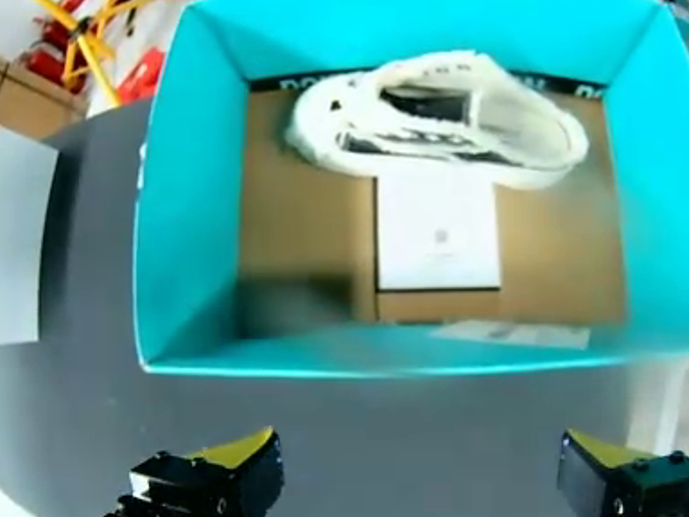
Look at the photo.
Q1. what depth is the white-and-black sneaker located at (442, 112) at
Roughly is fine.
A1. About 0.30m.

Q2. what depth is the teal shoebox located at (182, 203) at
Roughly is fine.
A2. About 0.27m.

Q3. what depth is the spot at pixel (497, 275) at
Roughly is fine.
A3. About 0.33m.

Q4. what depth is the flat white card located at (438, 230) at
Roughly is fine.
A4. About 0.34m.

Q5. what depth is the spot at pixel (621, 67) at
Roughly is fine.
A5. About 0.26m.

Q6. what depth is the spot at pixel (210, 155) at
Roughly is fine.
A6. About 0.31m.

